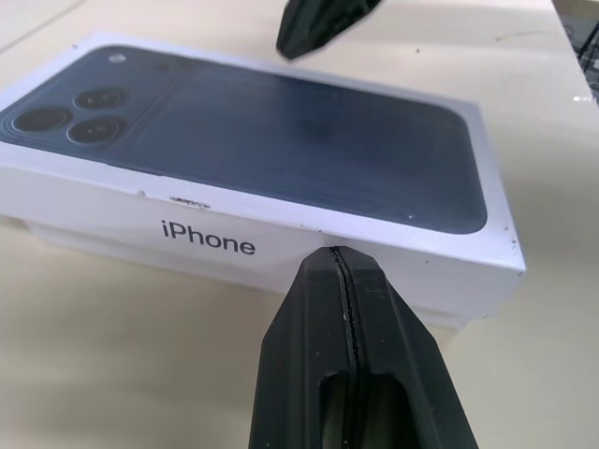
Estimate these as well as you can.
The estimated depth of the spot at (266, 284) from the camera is 5.0 in.
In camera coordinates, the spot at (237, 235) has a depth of 4.0 in.
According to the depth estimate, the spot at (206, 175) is 4.1 in from the camera.
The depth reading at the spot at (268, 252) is 4.1 in.
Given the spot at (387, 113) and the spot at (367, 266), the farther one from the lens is the spot at (387, 113).
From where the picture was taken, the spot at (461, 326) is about 5.1 in away.
